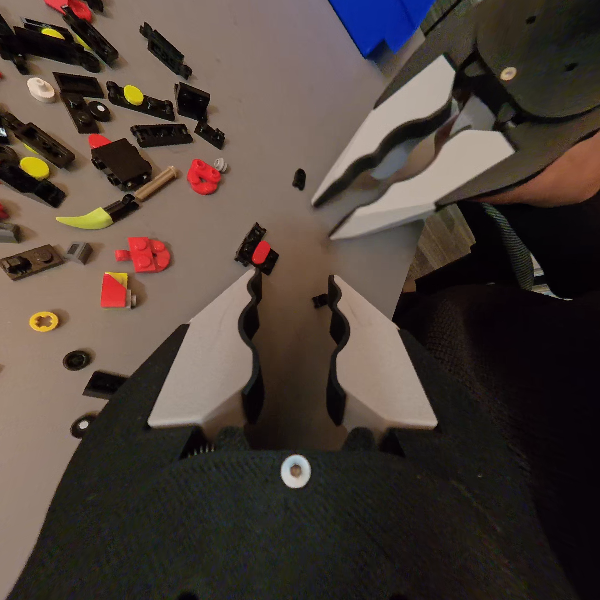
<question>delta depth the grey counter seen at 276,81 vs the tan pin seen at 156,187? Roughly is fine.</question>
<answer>I'd say 7 cm.</answer>
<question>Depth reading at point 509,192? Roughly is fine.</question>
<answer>Estimated at 17 cm.</answer>
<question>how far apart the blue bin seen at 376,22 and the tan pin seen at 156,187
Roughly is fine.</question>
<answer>It's about 29 cm.</answer>
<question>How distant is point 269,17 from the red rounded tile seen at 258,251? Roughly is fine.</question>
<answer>Roughly 20 cm in a straight line.</answer>
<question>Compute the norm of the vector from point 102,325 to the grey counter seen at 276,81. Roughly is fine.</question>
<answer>Close to 21 cm.</answer>
